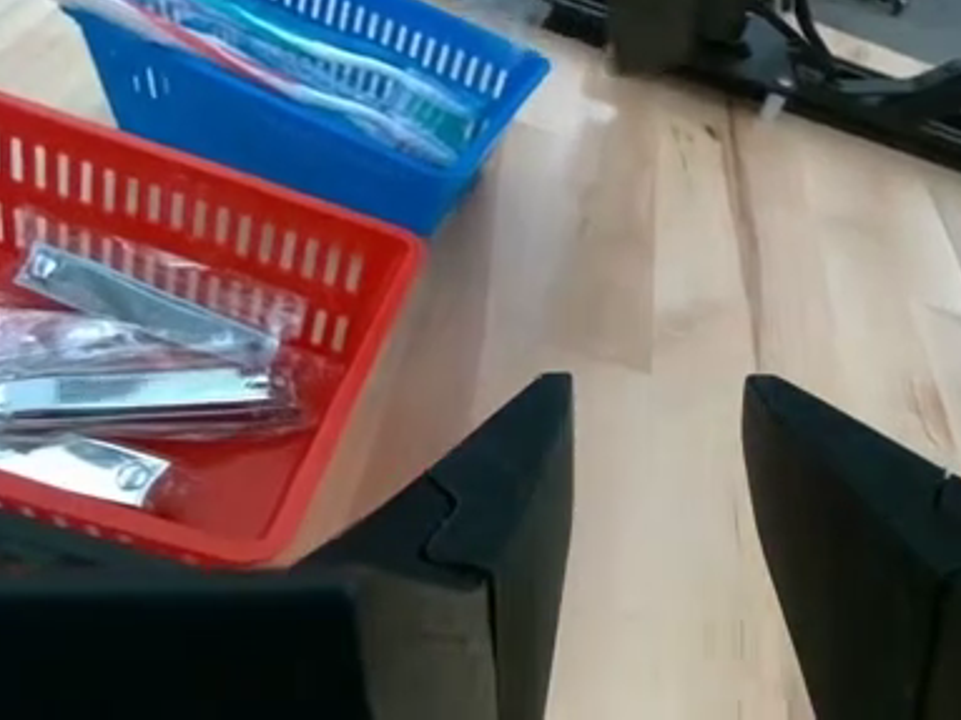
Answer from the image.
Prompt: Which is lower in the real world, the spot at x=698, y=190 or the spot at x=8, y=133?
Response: the spot at x=698, y=190

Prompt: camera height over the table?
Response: around 22.2 centimeters

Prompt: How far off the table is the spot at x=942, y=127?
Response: around 1.9 centimeters

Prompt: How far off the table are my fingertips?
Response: around 14.2 centimeters

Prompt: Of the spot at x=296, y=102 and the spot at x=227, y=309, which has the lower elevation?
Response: the spot at x=227, y=309

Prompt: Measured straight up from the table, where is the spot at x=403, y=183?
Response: around 4.6 centimeters

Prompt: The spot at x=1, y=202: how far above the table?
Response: around 2.5 centimeters

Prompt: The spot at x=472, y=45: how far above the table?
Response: around 4.8 centimeters

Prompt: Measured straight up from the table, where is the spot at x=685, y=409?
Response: around 0.0 centimeters

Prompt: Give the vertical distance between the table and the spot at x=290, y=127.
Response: around 4.9 centimeters

